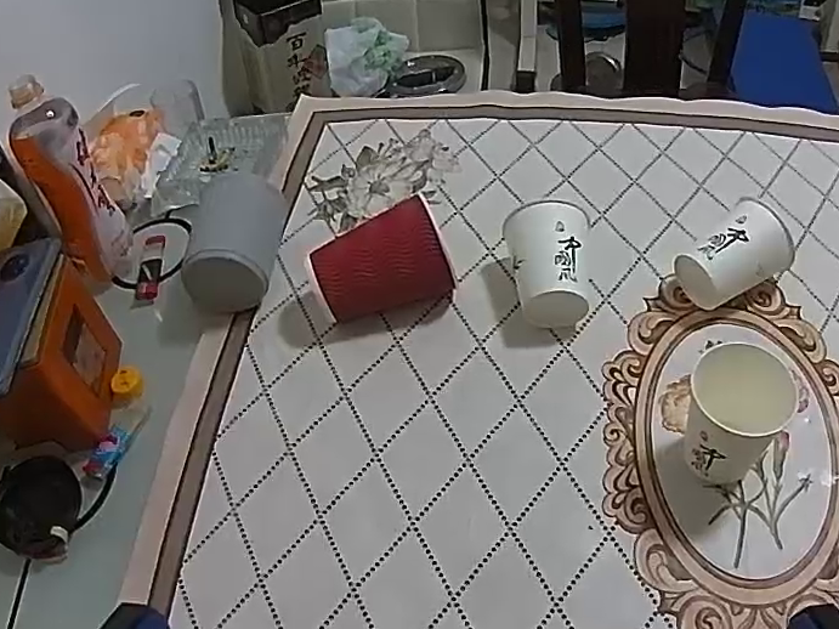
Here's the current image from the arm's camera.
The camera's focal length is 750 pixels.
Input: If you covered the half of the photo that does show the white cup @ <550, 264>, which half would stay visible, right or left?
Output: left
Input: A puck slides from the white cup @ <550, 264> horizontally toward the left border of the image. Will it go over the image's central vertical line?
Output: yes
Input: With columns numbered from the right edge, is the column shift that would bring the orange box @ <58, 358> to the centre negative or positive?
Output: negative
